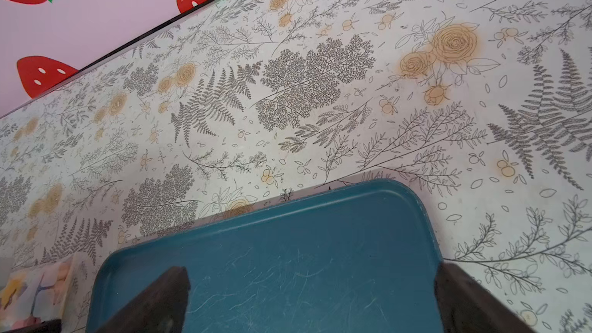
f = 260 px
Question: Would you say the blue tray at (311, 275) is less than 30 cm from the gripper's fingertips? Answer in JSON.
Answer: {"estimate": true}

